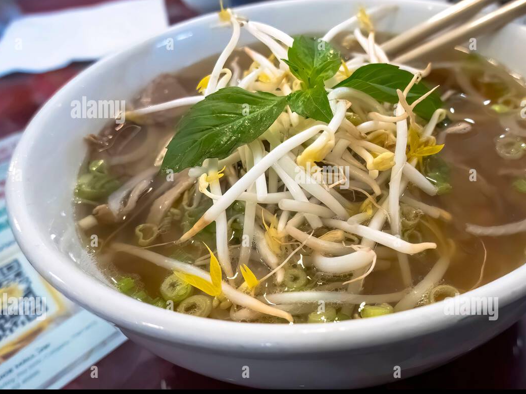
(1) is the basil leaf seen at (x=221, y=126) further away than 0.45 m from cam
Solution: no
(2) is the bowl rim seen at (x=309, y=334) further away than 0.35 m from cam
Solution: no
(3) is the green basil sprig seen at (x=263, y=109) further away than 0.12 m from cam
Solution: yes
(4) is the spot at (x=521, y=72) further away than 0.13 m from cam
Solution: yes
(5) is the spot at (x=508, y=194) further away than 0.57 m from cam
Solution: no
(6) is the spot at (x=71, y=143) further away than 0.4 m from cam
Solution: no
